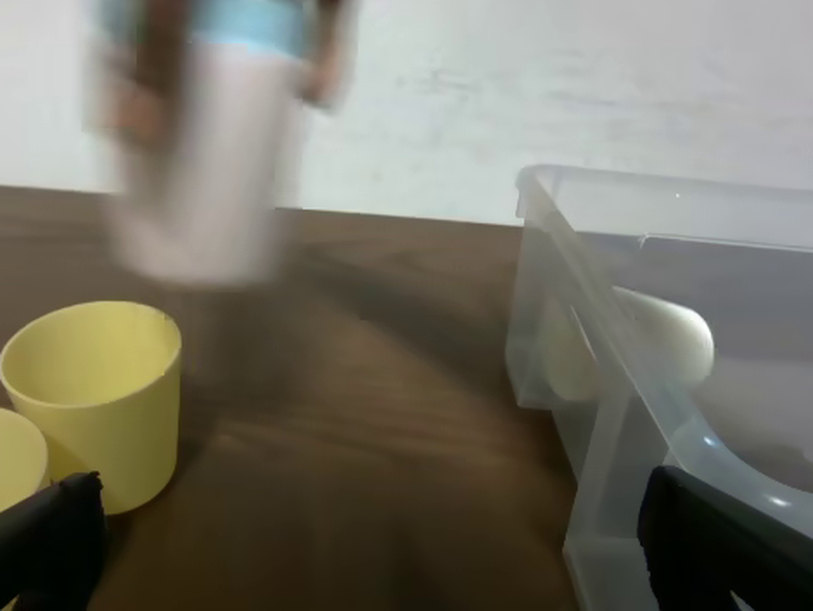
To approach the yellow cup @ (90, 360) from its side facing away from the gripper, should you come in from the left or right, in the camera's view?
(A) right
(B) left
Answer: B
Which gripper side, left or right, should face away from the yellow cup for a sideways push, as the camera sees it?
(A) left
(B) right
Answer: B
